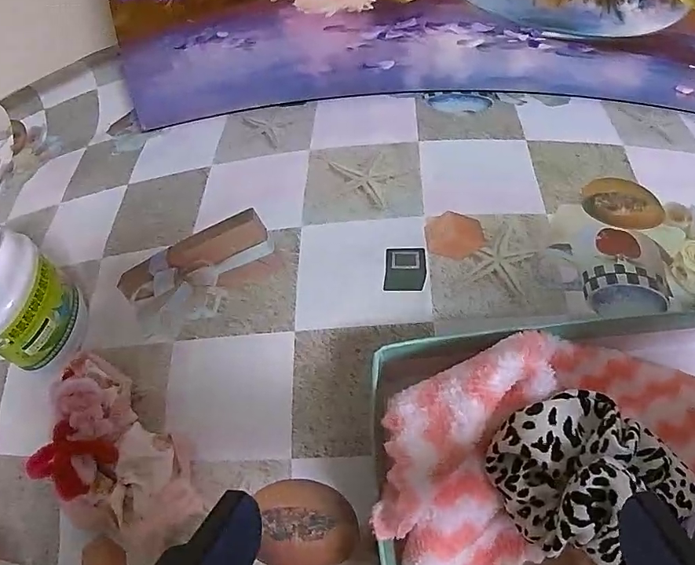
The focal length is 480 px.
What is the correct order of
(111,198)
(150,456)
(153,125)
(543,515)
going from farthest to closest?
(153,125) > (111,198) > (150,456) > (543,515)

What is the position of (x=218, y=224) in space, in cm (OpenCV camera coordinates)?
(-7.6, -3.5, 27.5)

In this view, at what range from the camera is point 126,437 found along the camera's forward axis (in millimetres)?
191

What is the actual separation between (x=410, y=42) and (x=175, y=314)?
22.0 cm

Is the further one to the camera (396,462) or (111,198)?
(111,198)

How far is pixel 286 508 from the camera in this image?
0.614ft

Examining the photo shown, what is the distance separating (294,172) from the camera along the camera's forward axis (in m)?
0.287

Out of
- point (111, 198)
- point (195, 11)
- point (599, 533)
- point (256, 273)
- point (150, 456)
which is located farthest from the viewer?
point (111, 198)

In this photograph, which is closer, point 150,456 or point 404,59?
point 150,456

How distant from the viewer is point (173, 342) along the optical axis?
0.784ft

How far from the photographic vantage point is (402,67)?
0.303m

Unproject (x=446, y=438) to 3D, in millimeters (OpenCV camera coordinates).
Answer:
(31, 49, 143)

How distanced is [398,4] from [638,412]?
10.68 inches

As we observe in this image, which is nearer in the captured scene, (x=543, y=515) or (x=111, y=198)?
(x=543, y=515)

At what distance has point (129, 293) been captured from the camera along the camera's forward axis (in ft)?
0.858

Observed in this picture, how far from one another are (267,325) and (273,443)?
0.193ft

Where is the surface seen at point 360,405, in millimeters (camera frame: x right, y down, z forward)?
(5, 53, 207)

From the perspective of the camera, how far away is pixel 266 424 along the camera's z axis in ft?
0.683

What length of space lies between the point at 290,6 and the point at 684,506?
338 mm

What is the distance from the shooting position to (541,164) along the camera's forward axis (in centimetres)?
26.6

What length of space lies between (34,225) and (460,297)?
12.54 inches

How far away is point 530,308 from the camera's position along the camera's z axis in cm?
21.9

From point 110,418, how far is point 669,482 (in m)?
0.226
